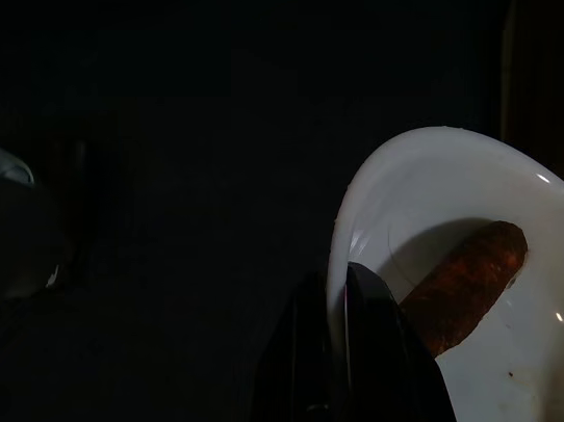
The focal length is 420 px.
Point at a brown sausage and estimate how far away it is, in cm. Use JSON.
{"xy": [465, 282], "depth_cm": 13.9}
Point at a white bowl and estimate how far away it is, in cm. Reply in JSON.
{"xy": [547, 213], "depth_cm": 16.0}
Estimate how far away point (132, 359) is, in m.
0.575
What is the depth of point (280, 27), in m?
0.605
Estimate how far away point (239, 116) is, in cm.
59.5
